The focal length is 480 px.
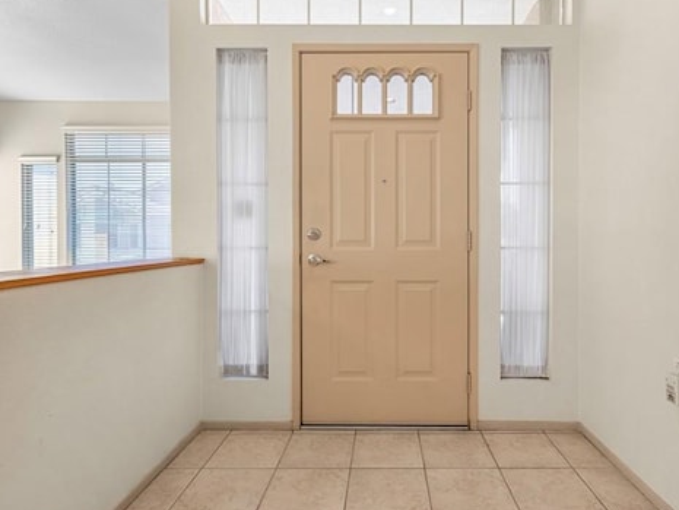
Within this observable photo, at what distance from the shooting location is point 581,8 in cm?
253

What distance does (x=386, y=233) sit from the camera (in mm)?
2705

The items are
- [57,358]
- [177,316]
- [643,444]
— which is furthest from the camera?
[177,316]

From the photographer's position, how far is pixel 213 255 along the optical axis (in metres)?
2.82

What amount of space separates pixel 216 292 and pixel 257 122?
3.27ft

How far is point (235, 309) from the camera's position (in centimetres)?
284

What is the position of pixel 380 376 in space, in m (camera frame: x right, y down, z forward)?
(0.24, 0.68, 2.72)

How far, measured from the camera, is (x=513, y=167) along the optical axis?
2.64 meters

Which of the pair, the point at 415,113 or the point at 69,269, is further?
the point at 415,113

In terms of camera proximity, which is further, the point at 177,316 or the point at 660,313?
the point at 177,316

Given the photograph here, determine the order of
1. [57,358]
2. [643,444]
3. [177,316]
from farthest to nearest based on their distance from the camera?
1. [177,316]
2. [643,444]
3. [57,358]

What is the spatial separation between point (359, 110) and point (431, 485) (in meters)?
1.94

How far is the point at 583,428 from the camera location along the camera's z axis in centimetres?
253

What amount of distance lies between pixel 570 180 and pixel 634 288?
81 cm

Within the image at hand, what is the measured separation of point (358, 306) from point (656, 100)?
1.72 meters

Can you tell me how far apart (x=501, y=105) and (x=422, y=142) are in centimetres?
48

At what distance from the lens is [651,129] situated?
183cm

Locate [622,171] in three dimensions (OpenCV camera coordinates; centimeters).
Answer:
(128, -38, 208)

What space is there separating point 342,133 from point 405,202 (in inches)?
20.5

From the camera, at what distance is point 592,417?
7.96 feet

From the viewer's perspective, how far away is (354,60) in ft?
8.88

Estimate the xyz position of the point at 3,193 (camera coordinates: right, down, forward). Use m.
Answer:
(-4.06, -0.75, 6.33)

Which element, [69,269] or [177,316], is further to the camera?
[177,316]
